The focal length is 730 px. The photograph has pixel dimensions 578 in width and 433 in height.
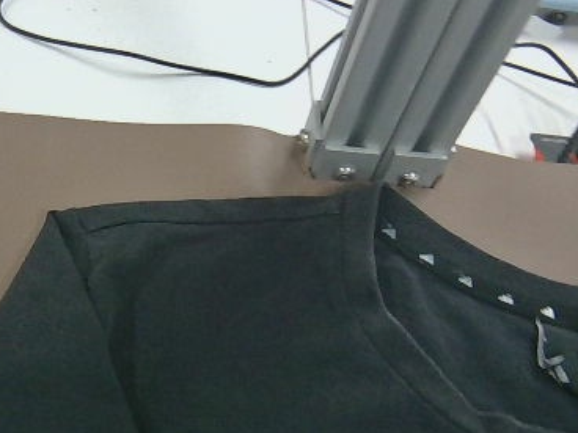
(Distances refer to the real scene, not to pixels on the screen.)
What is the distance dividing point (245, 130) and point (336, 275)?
0.327ft

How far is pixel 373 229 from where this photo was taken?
0.383 metres

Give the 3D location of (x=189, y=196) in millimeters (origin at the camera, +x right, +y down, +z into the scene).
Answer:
(-51, -10, 373)

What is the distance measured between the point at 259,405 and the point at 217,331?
1.56 inches

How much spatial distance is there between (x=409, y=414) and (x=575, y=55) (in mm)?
471

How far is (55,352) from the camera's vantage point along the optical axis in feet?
1.001

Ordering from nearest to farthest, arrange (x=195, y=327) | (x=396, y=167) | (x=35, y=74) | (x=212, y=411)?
(x=212, y=411) < (x=195, y=327) < (x=396, y=167) < (x=35, y=74)

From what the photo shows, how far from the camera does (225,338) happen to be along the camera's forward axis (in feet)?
1.080

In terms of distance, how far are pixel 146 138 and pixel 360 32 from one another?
0.124 metres

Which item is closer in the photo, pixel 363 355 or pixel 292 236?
pixel 363 355

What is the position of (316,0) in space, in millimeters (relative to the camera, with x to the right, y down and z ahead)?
(23, -189, 666)

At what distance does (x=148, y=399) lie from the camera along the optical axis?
11.91 inches

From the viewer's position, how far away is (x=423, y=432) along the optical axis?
324 mm

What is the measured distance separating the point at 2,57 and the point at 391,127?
12.59 inches

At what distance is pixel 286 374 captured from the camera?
1.067 ft

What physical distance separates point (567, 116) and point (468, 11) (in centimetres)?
33.3

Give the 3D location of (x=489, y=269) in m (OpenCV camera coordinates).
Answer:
(0.103, 0.028, 0.388)

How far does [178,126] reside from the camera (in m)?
0.397

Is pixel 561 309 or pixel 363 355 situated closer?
pixel 363 355

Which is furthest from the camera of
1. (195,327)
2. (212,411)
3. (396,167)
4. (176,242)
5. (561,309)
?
(396,167)

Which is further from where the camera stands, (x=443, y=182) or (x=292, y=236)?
(x=443, y=182)

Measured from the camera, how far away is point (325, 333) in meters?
0.341

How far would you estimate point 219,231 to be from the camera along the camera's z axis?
0.364 meters
